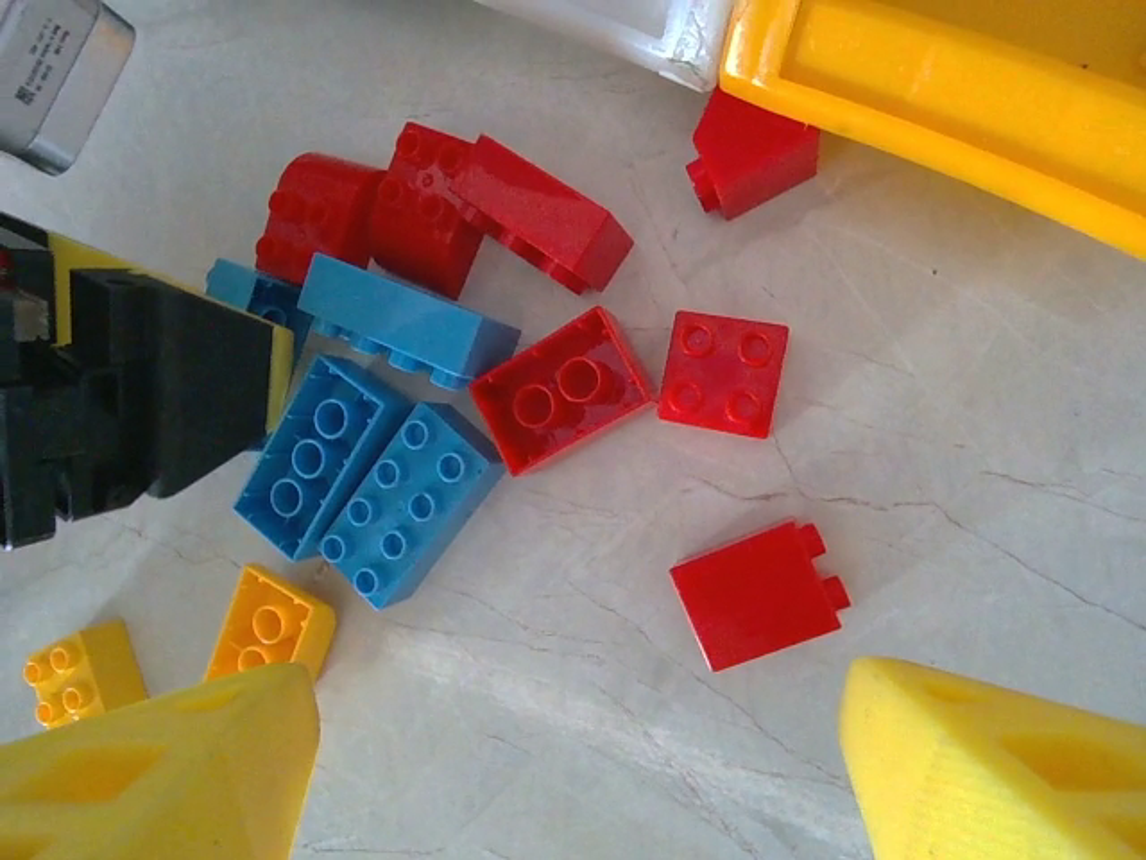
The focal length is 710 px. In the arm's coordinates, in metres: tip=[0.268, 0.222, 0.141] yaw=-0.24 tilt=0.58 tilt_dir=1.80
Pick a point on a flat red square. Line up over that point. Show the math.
Flat red square: pixel (756, 592)
Going straight down, the gripper lands at: (688, 573)
Error right in the picture ≈ 0.019 m
Error up in the picture ≈ -0.005 m
Picture right, in the arm's axes = (cos(yaw), sin(yaw)) = (cos(-0.24), sin(-0.24)) = (0.971, -0.238)
Picture up, in the arm's axes = (-sin(yaw), cos(yaw)) = (0.238, 0.971)
Move = error right · picture right + error up · picture up = 0.019 · (0.971, -0.238) + (-0.005) · (0.238, 0.971) = (0.017, -0.009) m
New position = tip + move = (0.268, 0.222) + (0.017, -0.009) = (0.285, 0.213) m
Length of the move = √(0.017² + (-0.009)²) = 0.019 m
Lined up to begin with (within 0.02 m)? 0.019 < 0.02, so yes
